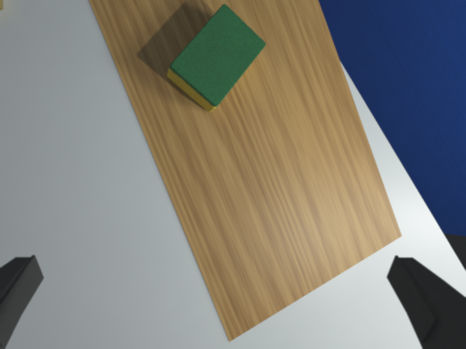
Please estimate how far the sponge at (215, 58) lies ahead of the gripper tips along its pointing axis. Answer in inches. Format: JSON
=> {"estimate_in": 11.3}
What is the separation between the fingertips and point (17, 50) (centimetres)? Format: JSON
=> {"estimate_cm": 32.7}
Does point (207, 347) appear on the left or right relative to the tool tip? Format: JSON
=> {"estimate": "left"}
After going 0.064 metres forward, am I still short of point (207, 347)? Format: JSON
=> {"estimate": true}
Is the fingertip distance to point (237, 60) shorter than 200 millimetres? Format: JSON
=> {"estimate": false}
